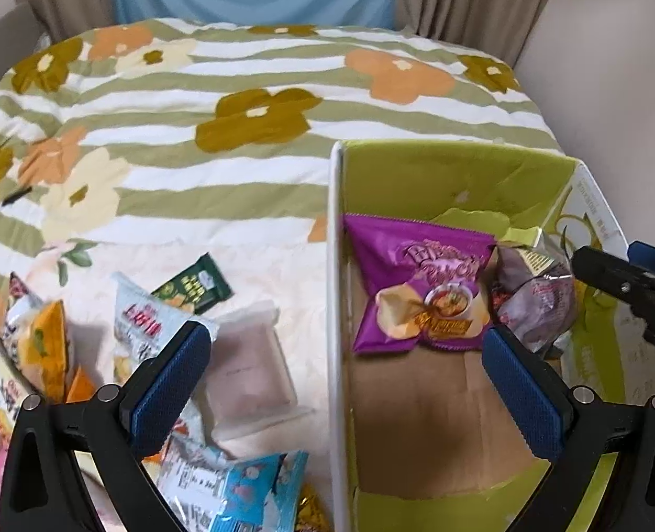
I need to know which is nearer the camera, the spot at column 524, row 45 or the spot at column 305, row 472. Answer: The spot at column 305, row 472.
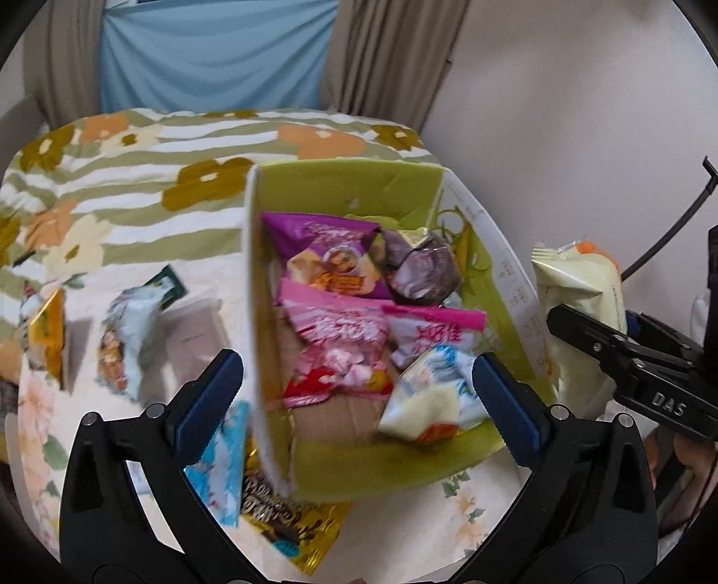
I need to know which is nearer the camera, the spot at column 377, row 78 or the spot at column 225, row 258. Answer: The spot at column 225, row 258.
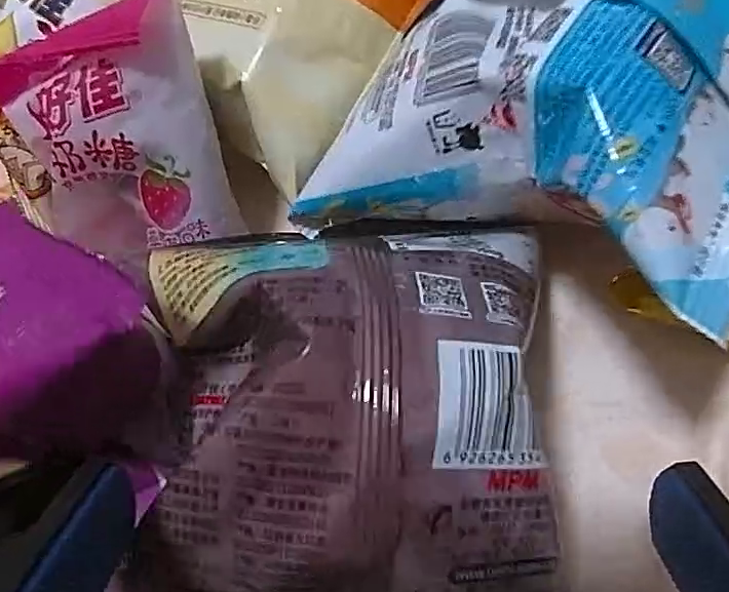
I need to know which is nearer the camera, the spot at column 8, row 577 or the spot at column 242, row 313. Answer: The spot at column 8, row 577.
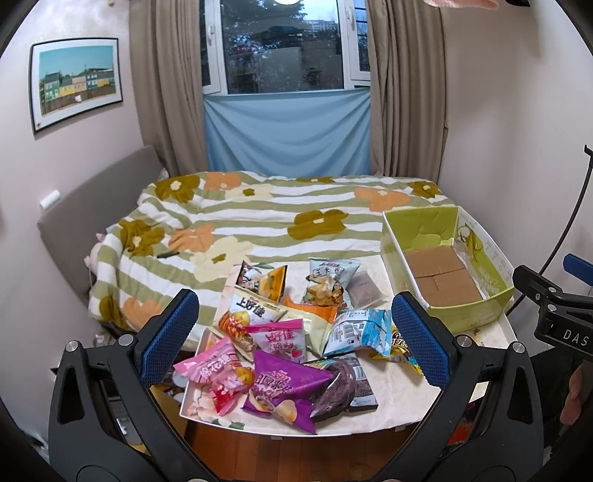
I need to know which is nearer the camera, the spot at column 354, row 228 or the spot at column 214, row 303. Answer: The spot at column 214, row 303.
